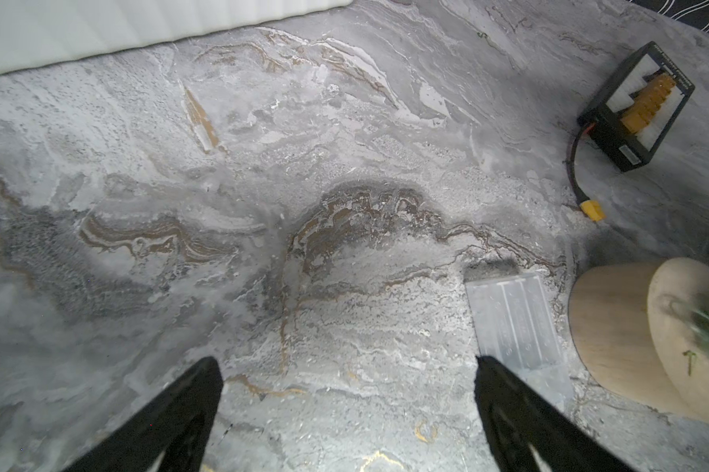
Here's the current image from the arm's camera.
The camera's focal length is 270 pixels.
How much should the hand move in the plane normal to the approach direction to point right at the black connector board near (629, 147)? 26.0 centimeters right and 3.6 centimeters up
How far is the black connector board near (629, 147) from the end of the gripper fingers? 32.2 centimeters
